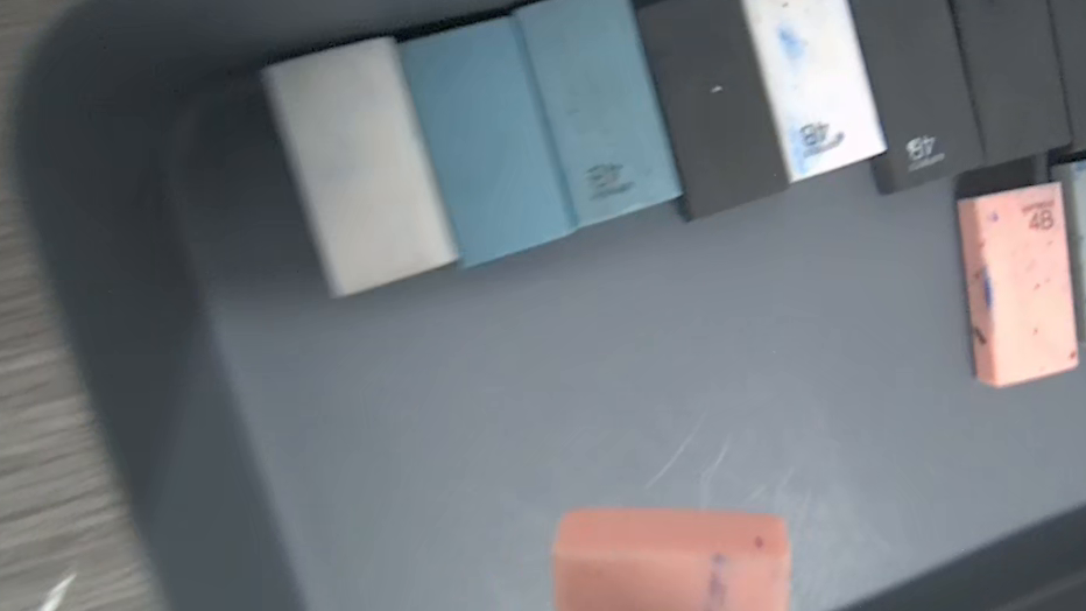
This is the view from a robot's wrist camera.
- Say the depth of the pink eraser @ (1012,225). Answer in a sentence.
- Its depth is about 19.1 cm.
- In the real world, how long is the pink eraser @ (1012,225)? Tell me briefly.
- close to 4.4 cm
